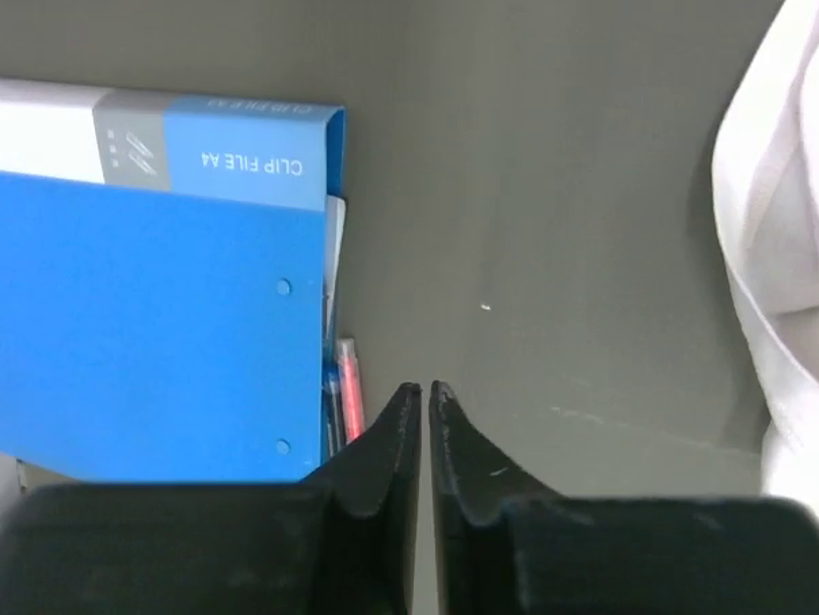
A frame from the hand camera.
Q1. Suppose you drive the end effector forward by 12 cm. Would you still come up short of the white cloth at <793, 272>?
A1. no

Q2. Please say if the white cloth at <793, 272> is on the left or right of the tool.
A2. right

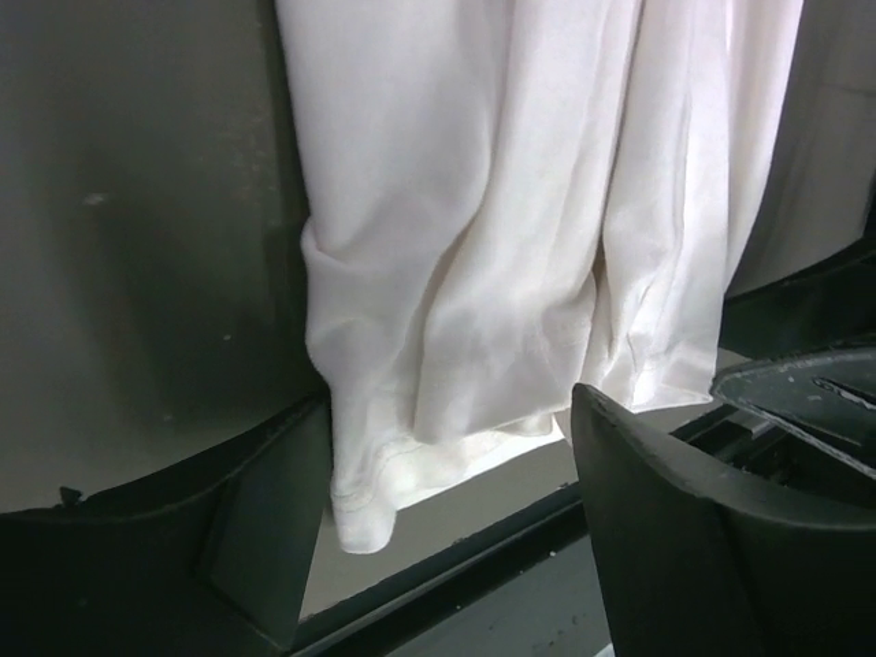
Q3. Please say if the hem at <363, 513> is on the left or right of the tool.
A3. left

